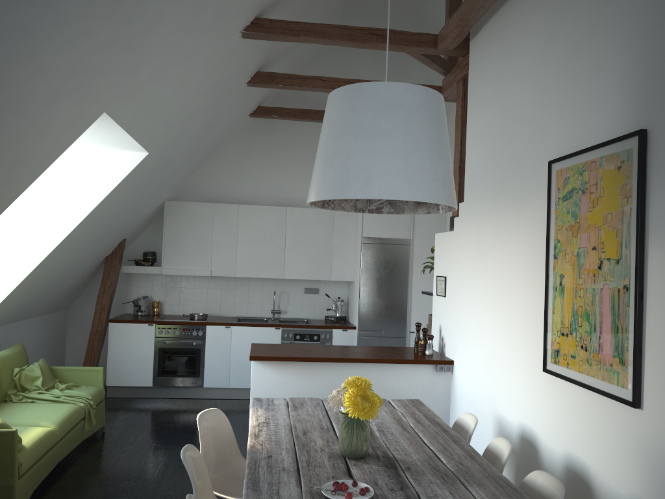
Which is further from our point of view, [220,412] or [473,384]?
[473,384]

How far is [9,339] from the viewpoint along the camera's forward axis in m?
5.68

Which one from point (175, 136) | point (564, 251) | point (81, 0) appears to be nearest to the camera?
point (81, 0)

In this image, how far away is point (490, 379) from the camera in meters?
4.00

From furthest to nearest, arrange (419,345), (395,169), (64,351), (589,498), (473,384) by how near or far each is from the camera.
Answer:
(64,351) > (419,345) > (473,384) > (589,498) > (395,169)

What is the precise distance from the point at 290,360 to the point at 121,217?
8.73 feet

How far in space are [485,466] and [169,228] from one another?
534 centimetres

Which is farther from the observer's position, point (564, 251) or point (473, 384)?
point (473, 384)

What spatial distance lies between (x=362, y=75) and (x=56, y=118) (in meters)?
5.30

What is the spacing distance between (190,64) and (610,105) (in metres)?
2.91

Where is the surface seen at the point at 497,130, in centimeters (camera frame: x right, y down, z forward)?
(117, -84, 407)

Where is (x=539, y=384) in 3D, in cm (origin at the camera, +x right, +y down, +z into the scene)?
(119, 77, 331)

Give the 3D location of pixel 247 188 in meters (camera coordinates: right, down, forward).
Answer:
(-1.13, -0.81, 7.65)

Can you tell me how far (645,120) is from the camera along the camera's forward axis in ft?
8.11

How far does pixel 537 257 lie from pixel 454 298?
150cm

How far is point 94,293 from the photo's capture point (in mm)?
7396

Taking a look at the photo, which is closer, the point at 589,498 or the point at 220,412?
the point at 589,498

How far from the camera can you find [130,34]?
3.18 meters

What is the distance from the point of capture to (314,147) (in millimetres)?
7770

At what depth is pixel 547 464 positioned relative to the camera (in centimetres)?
318

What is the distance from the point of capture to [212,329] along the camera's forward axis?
6.83 meters

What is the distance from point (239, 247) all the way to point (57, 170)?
8.44ft

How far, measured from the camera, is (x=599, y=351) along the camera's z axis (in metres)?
2.70
